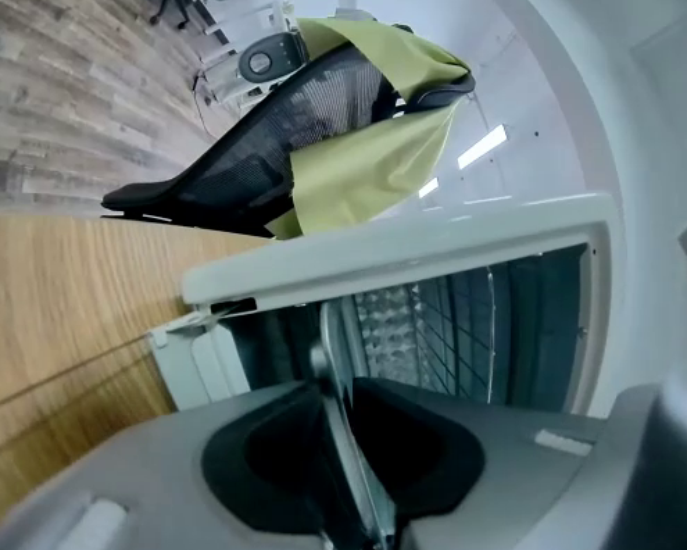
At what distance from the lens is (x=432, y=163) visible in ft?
1.683

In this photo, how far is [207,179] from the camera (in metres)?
0.293

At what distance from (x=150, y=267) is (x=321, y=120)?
32.7 cm

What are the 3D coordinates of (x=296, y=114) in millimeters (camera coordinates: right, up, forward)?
(-68, 237, 262)

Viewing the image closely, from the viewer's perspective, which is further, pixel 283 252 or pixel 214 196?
pixel 214 196

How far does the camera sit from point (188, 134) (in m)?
1.034

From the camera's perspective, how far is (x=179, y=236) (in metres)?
0.118

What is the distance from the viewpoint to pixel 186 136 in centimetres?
102.0

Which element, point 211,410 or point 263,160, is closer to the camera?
point 211,410

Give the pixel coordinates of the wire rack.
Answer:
(464, 329)

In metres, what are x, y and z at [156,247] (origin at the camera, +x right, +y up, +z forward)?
(-0.107, 0.016, 0.096)

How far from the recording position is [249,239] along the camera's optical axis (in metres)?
0.214

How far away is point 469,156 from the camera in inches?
104.30

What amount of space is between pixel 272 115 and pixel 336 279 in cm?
29.5

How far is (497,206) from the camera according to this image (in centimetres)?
7.2

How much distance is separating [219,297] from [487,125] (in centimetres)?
373.8

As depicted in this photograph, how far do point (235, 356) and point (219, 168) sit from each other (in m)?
0.317

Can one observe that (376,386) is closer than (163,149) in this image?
Yes
